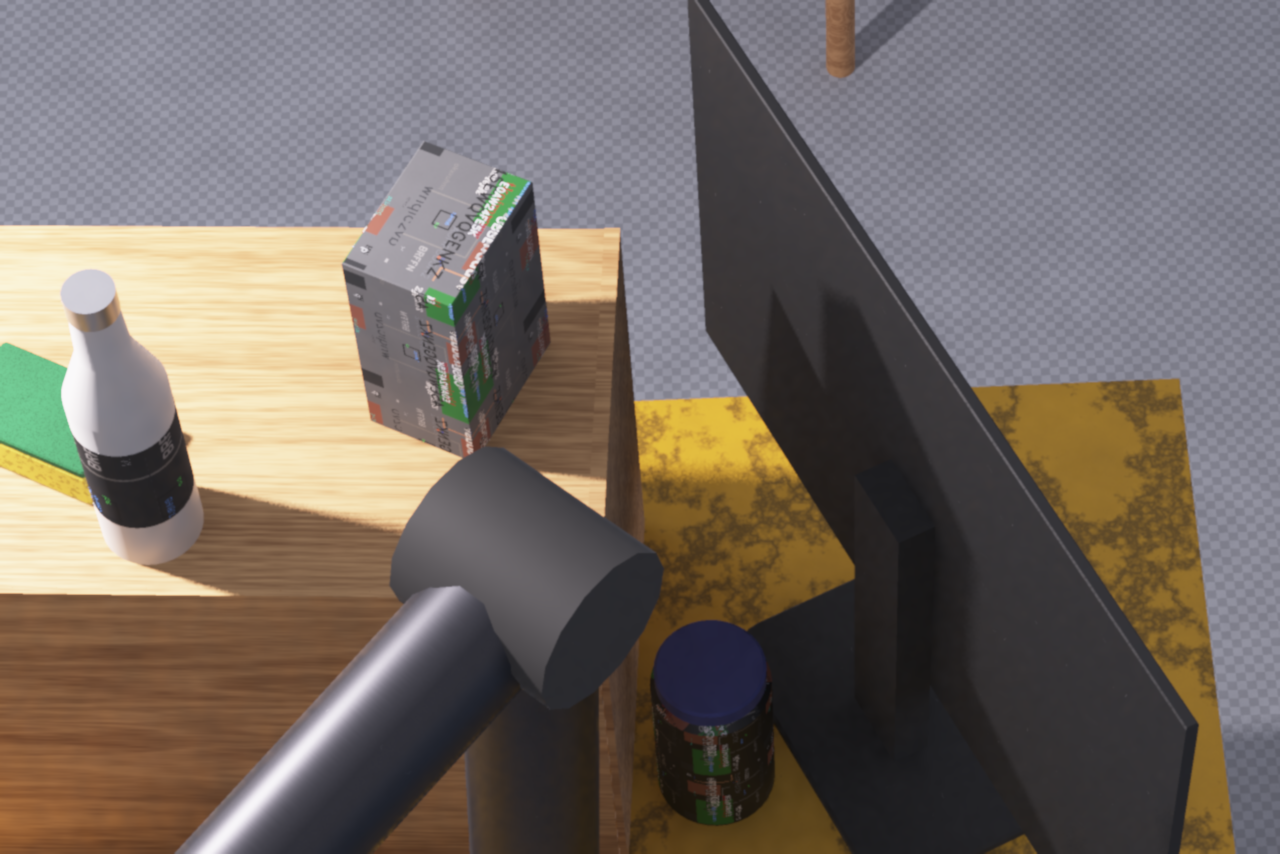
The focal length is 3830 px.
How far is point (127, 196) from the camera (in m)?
3.684
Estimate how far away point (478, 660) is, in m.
1.955
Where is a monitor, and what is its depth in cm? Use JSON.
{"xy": [936, 529], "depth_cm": 229.8}
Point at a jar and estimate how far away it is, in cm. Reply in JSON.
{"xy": [713, 722], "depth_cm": 238.9}
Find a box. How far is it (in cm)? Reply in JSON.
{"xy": [448, 300], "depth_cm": 213.4}
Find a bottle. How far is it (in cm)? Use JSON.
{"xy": [126, 429], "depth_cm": 212.0}
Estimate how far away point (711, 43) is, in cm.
231.9
